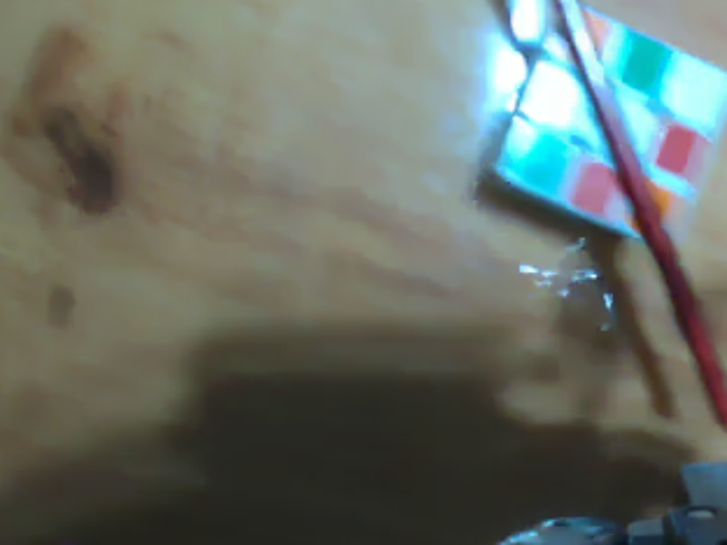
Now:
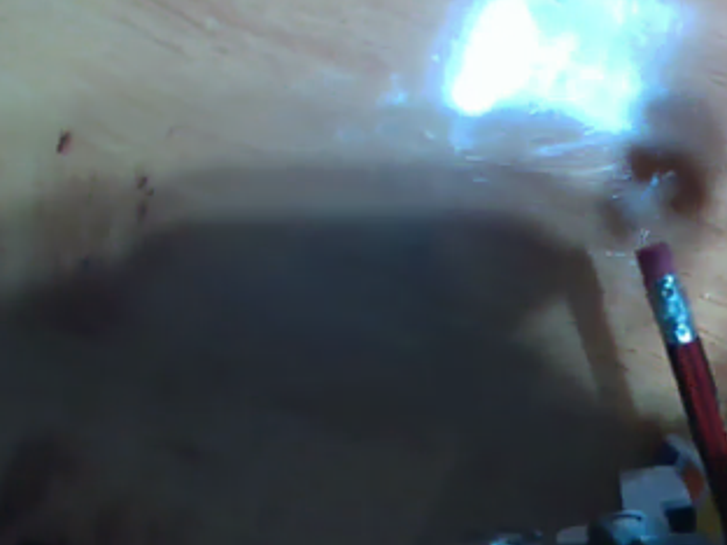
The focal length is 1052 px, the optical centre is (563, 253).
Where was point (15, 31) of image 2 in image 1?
out of view
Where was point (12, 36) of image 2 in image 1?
out of view
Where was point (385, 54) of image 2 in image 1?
out of view
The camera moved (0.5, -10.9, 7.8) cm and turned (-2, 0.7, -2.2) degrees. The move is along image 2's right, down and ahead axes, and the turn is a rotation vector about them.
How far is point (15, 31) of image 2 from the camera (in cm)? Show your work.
Match in image 1: out of view, so can't triangulate
Estimated depth ~ 24.1 cm
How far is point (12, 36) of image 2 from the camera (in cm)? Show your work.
Match in image 1: out of view, so can't triangulate
Estimated depth ~ 24.1 cm
